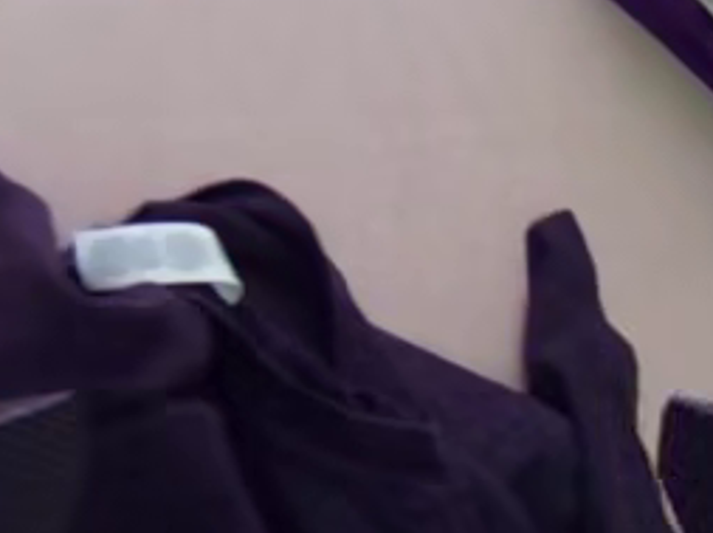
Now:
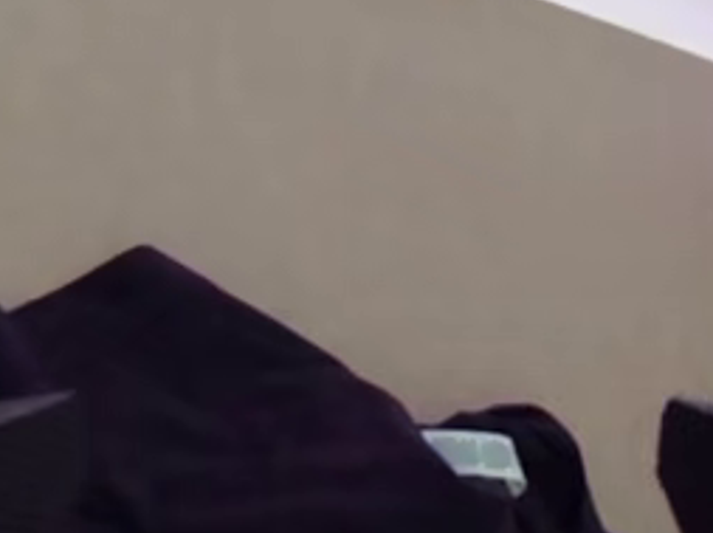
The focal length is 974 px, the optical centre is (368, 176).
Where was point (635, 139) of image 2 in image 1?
out of view
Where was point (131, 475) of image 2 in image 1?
out of view
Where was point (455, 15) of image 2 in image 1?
out of view
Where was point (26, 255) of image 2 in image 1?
out of view
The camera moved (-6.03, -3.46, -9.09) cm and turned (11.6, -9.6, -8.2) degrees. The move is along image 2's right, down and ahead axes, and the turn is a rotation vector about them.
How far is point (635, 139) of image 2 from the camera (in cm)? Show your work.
In image 1: out of view, so can't triangulate
Depth by eye ≈ 57.6 cm
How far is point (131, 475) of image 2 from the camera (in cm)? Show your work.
In image 1: out of view, so can't triangulate
Depth by eye ≈ 31.8 cm
